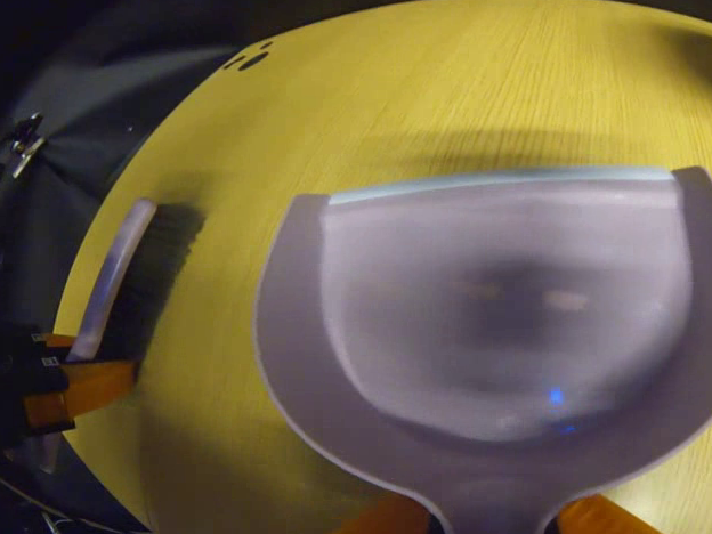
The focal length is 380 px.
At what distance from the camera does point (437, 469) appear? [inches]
Depth: 4.6 in.
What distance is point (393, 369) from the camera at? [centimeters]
The camera is 16.3 cm from point (393, 369).
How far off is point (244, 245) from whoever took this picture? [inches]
The camera is 10.2 in from point (244, 245).
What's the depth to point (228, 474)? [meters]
It's 0.197 m away.
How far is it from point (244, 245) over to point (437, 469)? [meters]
Around 0.207 m.
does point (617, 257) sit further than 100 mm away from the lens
Yes
